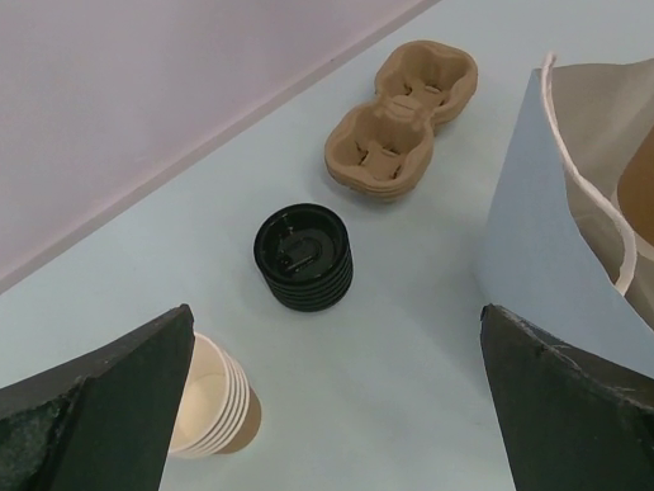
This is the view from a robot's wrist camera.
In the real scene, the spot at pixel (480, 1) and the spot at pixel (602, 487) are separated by 75 centimetres, point to point.
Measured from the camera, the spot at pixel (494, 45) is 65 centimetres away.
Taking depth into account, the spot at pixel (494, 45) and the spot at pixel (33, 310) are 66 centimetres apart.
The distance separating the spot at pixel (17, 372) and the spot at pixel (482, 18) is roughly 72 centimetres.
